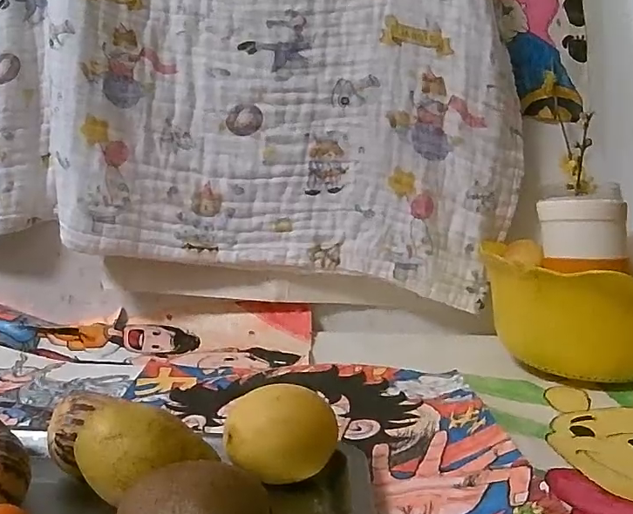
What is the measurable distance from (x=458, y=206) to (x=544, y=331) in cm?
16.8

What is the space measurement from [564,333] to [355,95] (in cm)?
29.8

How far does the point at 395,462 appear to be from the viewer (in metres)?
0.37

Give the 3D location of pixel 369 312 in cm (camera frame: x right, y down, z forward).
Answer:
(5.5, 5.6, 68.2)

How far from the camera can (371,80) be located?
0.63 metres

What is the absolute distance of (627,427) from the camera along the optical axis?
1.419 feet

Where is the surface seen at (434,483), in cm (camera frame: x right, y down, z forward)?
(6.5, 11.5, 32.6)

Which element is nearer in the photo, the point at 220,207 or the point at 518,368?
the point at 518,368

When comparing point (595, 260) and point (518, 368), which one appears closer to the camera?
point (595, 260)

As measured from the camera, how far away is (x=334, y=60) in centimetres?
63.5

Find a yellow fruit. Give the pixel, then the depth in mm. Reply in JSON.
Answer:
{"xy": [281, 434], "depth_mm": 321}

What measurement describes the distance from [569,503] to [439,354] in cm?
31.0

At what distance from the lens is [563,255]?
531 mm

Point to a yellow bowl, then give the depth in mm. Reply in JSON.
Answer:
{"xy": [588, 329], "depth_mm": 492}

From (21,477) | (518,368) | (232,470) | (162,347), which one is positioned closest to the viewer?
(232,470)

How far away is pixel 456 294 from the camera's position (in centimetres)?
65.3

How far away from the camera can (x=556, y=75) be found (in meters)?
0.65

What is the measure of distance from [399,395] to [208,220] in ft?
0.90

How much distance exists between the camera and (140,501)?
23.1 centimetres
